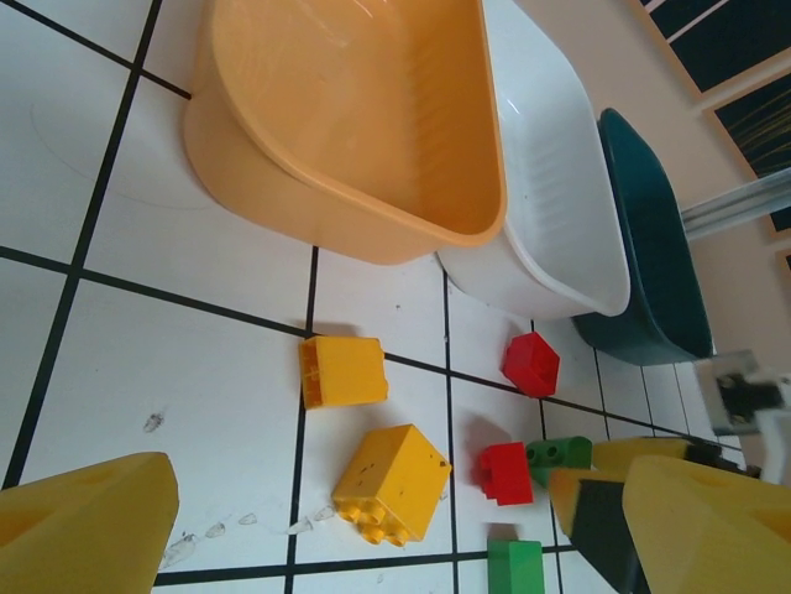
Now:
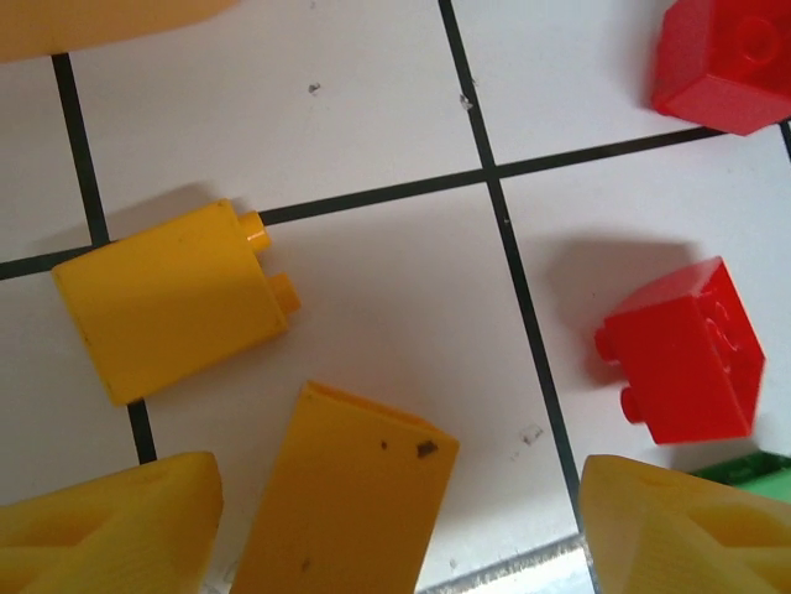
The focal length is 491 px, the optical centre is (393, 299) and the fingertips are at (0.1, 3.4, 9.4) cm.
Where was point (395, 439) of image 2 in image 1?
[435, 455]
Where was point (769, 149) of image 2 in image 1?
[536, 407]
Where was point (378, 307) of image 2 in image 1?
[401, 410]
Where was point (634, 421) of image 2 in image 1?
[490, 497]
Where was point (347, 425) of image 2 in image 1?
[421, 443]
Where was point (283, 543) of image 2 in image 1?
[395, 481]
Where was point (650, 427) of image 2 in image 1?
[498, 497]
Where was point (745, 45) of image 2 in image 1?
[539, 363]
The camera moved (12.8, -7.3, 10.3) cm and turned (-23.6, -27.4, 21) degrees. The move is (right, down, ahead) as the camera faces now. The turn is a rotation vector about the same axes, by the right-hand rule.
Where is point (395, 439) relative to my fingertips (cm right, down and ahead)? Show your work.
Match in image 1: (435, 455)
Lens distortion: small
With the camera's turn undone = (435, 455) rotated by (23.6, 27.4, -21) degrees = (720, 179)
Disparity in x = 720 − 395 = 325 px
Pixels from centre = 720 − 393 = 327 px
Depth = (focal length × move right − pixels from centre × move ahead) ÷ disparity = (491 × 12.8 − 327 × 10.3) ÷ 325 = (6284.8 − 3368.1) ÷ 325 = 2916.7 ÷ 325 = 9.0 cm
Right of the camera = (x − centre x) × depth ÷ focal length = (395 − 393) × 9.0 ÷ 491 = 0.0 cm
Down from the camera = (y − centre y) × depth ÷ focal length = (439 − 299) × 9.0 ÷ 491 = 2.6 cm
Offset = (right, down, depth) − fingertips = (0.0, 2.6, 9.0) − (0.1, 3.4, 9.4) = (-0.1, -0.8, -0.4) cm
Between the fingers? yes
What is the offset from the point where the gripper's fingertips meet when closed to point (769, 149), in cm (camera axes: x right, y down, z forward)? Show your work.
Match in image 1: (536, 407)
Lens distortion: small
With the camera's turn undone = (536, 407) rotated by (23.6, 27.4, -21) degrees = (867, 67)
Disparity in x = 867 − 769 = 98 px
Pixels from centre = 867 − 393 = 474 px
Depth = (focal length × move right − pixels from centre × move ahead) ÷ disparity = (491 × 12.8 − 474 × 10.3) ÷ 98 = (6284.8 − 4882.2) ÷ 98 = 1402.6 ÷ 98 = 14.3 cm
Right of the camera ≈ 11.1 cm
Down from the camera ≈ -4.4 cm
Offset = (right, down, depth) − fingertips = (11.1, -4.4, 14.3) − (0.1, 3.4, 9.4) = (11.0, -7.8, 4.9) cm
Between the fingers? no
